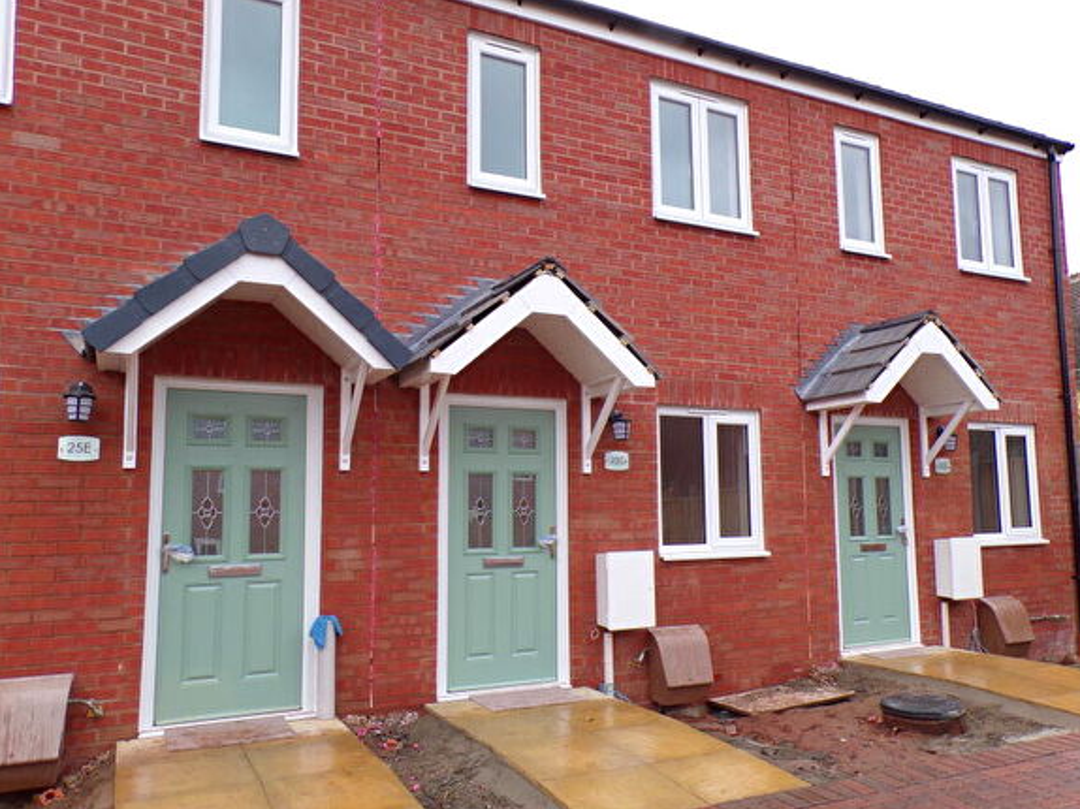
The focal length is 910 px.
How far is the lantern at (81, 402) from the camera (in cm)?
517.7
